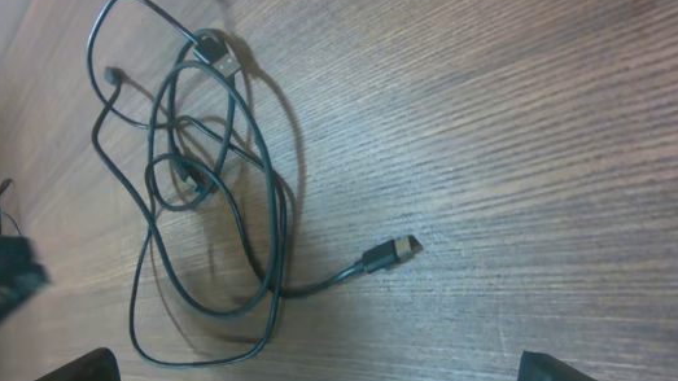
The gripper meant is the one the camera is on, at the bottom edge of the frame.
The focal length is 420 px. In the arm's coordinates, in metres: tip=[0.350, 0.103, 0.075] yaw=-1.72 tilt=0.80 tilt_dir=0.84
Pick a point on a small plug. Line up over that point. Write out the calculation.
Small plug: pixel (398, 250)
Going straight down, the gripper lands at: (472, 305)
Offset right in the picture ≈ -0.032 m
Offset up in the picture ≈ 0.019 m
Picture right, in the arm's axes = (cos(yaw), sin(yaw)) = (cos(-1.72), sin(-1.72)) = (-0.149, -0.989)
Picture up, in the arm's axes = (-sin(yaw), cos(yaw)) = (0.989, -0.149)
Move = offset right × picture right + offset up × picture up = -0.032 × (-0.149, -0.989) + 0.019 × (0.989, -0.149) = (0.024, 0.029) m
Target = tip + move = (0.350, 0.103) + (0.024, 0.029) = (0.374, 0.132) m
Distance to move = √(0.024² + 0.029²) = 0.038 m
Already lined up (within 0.02 m)? 0.038 ≥ 0.02, so no
